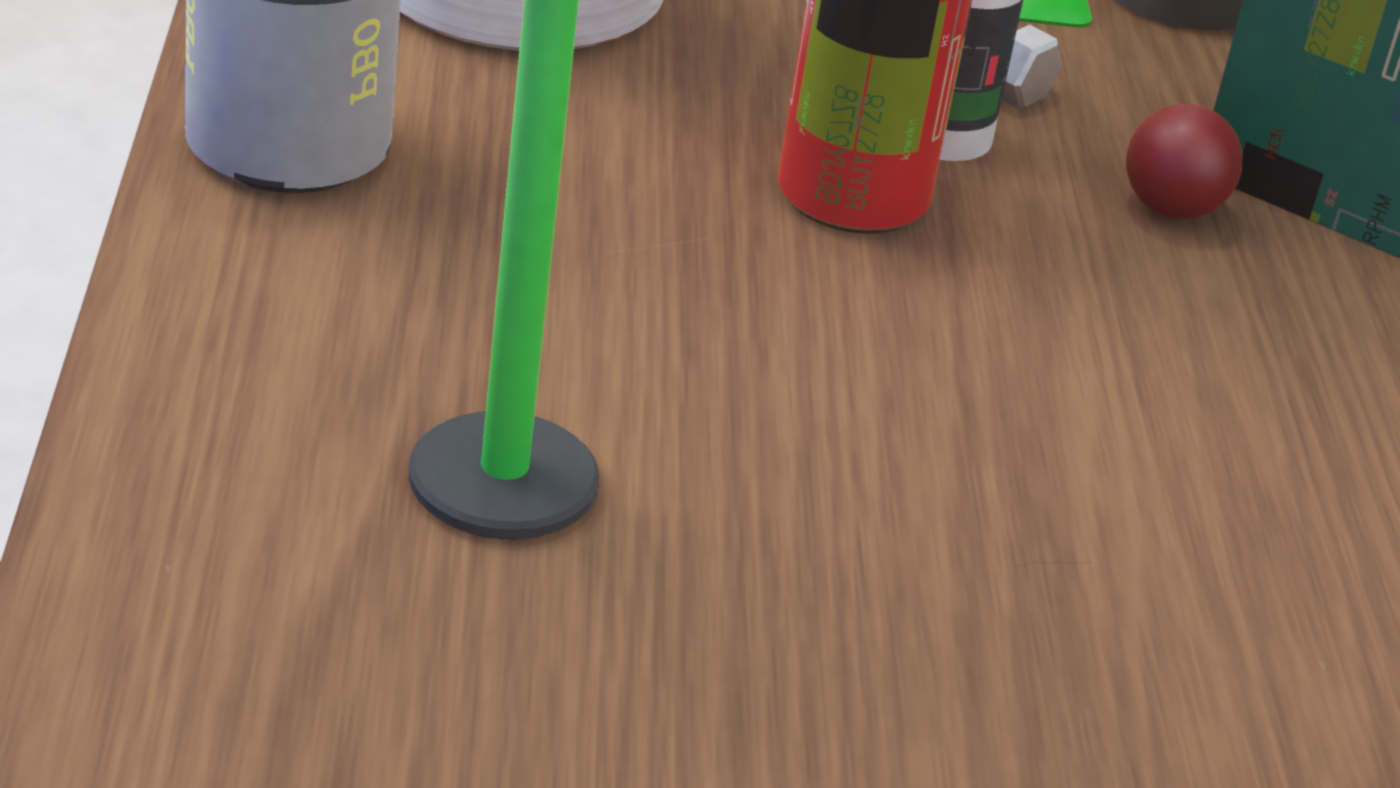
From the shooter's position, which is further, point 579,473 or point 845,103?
point 845,103

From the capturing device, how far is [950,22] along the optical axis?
1036 mm

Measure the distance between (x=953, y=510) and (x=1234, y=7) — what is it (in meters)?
0.438

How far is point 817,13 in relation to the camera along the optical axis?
1.044 m

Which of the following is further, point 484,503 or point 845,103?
point 845,103

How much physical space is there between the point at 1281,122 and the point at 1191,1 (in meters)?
0.157

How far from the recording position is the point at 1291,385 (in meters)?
1.036

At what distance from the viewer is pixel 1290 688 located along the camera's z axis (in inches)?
34.87

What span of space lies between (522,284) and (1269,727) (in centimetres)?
28.9

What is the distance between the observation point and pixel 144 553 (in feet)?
2.852

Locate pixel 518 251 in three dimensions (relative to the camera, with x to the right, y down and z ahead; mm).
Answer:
(-60, -47, 857)

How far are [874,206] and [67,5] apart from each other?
1979mm

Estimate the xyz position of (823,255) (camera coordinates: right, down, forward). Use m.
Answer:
(0.051, -0.057, 1.071)

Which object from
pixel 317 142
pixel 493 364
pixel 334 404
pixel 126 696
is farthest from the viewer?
pixel 317 142

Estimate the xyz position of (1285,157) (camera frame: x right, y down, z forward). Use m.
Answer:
(0.255, -0.103, 1.135)

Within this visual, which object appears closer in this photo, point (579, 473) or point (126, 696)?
point (126, 696)

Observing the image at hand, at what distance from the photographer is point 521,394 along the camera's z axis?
0.891 metres

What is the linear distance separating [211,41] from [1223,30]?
0.521 m

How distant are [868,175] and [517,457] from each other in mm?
235

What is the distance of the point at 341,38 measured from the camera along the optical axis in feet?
3.341

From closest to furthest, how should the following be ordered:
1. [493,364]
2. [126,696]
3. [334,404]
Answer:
[126,696] < [493,364] < [334,404]

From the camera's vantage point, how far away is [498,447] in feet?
2.968

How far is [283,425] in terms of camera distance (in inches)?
36.79
